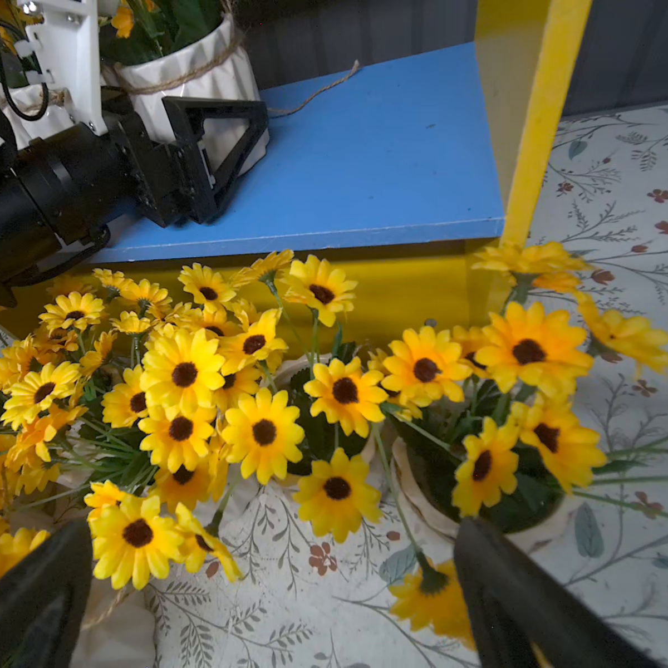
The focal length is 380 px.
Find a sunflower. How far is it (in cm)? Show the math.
Pixel: (335, 497)
Edges: (315, 461), (356, 529)
Size in pixels = sqrt((356 - 315)^2 + (529 - 461)^2) = 79 px
Actual size: about 3.4 cm
Depth = focal length * actual size / size in pixels = 380 * 3.4 / 79 = 16.4 cm
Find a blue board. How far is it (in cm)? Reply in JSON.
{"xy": [376, 170], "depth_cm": 24.1}
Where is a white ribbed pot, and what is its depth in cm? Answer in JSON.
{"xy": [227, 82], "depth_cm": 25.9}
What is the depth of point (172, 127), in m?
0.237
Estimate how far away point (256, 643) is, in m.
0.238
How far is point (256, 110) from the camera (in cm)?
26.4
